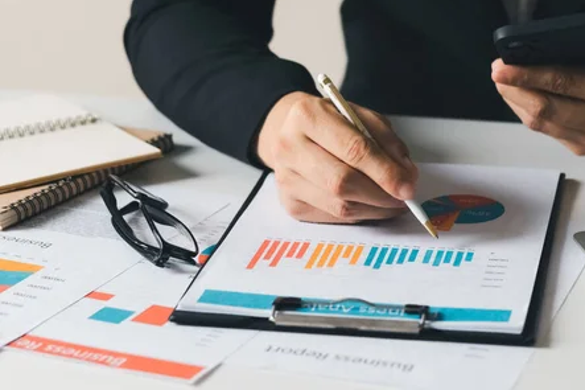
Q: Would you say the silver pen at (x=365, y=131) or the clipboard clip at (x=349, y=315) is farther from the camera?
A: the silver pen
Q: Would the black clipboard at (x=374, y=323) be more than 400 mm from the camera in this shot?
A: yep
Q: Can you tell how far the black smartphone at (x=559, y=42) is from the camera?
A: 946 mm
Q: From this vantage point, how far off is the surface at (x=205, y=171)?
A: 1084 mm
Q: 400 mm — is the surface at (x=507, y=271) closer than that to the camera?
A: nope
